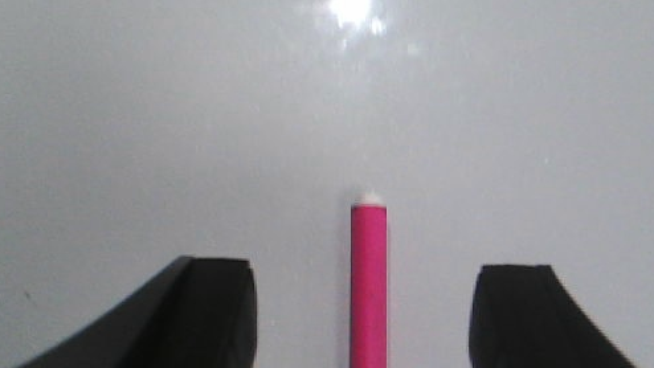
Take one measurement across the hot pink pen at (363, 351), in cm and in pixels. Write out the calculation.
Physical size ≈ 1.6 cm
Edge pixels: (350, 351), (387, 351)
Apparent size = 387 − 350 = 37 px
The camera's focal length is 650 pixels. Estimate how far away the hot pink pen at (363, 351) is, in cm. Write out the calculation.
Depth = focal length × physical size ÷ apparent size = 650 × 1.6 ÷ 37 = 28.1 cm
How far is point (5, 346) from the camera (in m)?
0.286
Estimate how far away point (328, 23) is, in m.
0.314
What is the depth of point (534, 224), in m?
0.282
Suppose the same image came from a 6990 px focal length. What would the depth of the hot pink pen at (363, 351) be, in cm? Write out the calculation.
Depth = focal length × physical size ÷ apparent size = 6990 × 1.6 ÷ 37 = 302.3 cm
